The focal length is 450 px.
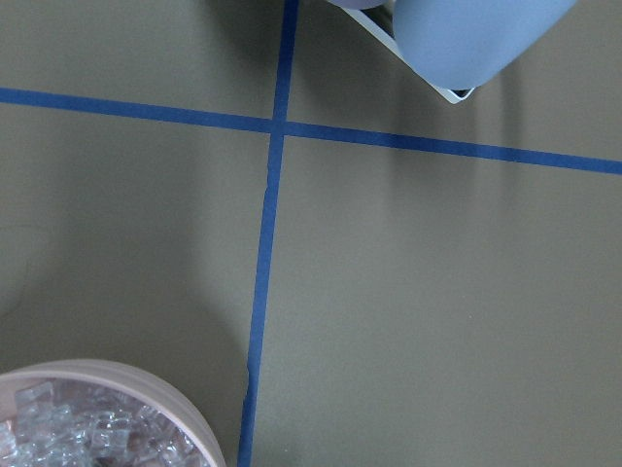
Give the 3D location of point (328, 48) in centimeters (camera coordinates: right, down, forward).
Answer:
(1.2, -13.4, 32.7)

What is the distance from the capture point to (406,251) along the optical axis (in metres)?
0.34

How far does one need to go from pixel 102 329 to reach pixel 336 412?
188 mm

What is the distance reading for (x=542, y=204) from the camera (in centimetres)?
34.9

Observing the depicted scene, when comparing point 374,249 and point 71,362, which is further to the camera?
point 374,249

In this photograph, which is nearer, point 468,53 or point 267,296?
point 468,53

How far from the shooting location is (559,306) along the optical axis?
357 mm

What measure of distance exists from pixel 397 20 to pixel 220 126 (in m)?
0.14

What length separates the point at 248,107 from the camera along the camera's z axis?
0.33 metres

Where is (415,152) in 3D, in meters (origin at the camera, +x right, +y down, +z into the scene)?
(0.078, -0.060, 0.338)

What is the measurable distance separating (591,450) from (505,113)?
0.937 feet

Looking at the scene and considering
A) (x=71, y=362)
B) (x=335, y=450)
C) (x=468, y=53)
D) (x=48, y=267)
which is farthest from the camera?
(x=335, y=450)

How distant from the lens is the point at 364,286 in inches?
13.55

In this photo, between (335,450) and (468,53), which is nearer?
(468,53)

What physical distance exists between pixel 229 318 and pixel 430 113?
0.706 ft

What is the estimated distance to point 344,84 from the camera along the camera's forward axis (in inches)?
12.99

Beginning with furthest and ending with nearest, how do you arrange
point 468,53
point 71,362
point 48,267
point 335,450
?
point 335,450
point 48,267
point 71,362
point 468,53

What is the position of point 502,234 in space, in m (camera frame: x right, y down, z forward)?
(0.148, 0.002, 0.348)

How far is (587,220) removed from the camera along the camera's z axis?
353mm

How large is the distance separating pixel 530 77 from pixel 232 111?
0.23 metres

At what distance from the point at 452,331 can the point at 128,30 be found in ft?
1.07

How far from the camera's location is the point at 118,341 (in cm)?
33.3

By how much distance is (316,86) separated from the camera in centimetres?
32.9
